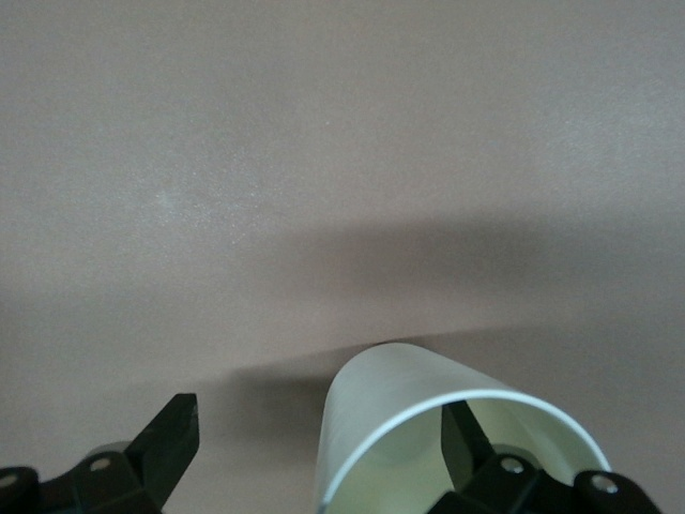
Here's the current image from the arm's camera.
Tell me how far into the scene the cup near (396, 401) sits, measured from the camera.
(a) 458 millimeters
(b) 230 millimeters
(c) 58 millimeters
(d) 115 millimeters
(d)
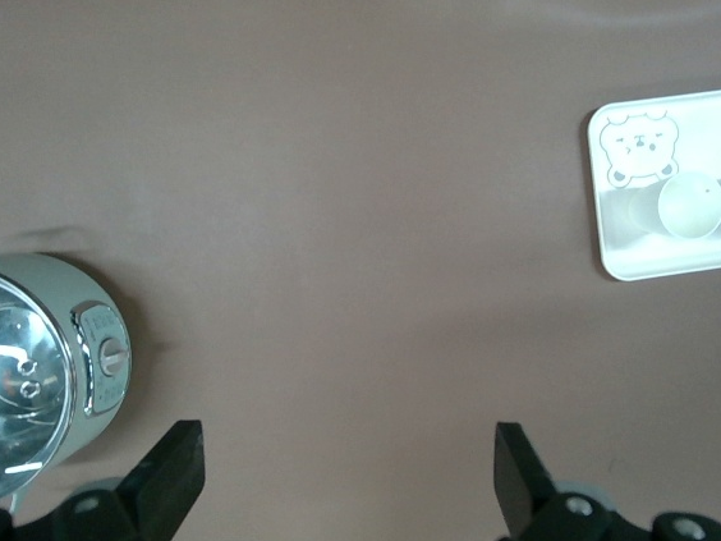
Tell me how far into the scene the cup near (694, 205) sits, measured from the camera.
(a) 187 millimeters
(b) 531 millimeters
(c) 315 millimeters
(b)
